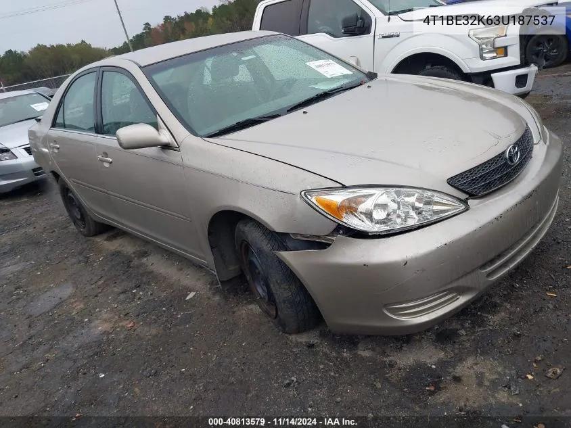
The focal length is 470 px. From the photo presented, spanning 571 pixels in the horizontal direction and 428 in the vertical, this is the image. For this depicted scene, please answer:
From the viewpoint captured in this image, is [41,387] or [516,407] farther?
[41,387]

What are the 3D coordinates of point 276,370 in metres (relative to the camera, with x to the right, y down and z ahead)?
(-0.05, 0.83, 2.48)

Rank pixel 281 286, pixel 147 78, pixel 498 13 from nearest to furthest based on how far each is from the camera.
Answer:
pixel 281 286
pixel 147 78
pixel 498 13

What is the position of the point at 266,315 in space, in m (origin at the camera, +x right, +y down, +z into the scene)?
(-0.12, 0.63, 2.91)

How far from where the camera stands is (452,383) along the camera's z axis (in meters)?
2.17

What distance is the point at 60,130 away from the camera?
4256 mm

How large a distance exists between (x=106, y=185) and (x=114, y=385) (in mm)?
1643

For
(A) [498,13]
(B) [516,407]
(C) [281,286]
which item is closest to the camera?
(B) [516,407]

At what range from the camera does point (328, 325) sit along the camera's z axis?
2.36m

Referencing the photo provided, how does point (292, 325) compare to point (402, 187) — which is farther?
point (292, 325)

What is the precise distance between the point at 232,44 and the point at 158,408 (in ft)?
8.29

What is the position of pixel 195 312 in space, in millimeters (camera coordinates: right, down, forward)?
(-604, 666, 3163)

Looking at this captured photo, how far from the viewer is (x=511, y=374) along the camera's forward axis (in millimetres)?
2138

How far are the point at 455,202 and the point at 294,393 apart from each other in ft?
3.92

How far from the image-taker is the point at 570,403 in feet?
6.36

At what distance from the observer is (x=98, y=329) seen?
128 inches

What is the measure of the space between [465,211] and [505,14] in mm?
4229

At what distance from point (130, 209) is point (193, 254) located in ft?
2.55

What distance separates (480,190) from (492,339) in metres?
0.77

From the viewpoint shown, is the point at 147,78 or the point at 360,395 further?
the point at 147,78

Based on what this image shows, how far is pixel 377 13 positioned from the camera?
18.6 feet

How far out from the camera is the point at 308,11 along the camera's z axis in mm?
6266

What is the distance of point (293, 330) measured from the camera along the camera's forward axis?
2.61 m
